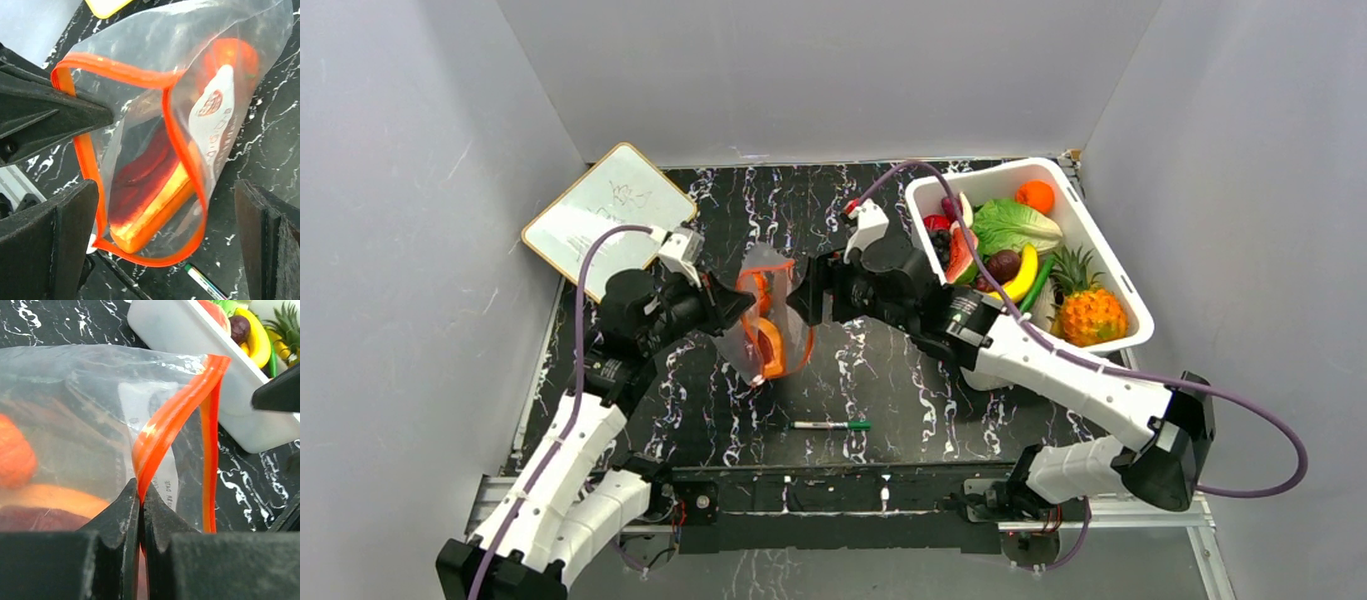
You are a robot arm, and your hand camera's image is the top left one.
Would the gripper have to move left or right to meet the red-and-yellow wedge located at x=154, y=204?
left

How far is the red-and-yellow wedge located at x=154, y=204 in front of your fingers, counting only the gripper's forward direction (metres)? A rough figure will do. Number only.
0.05

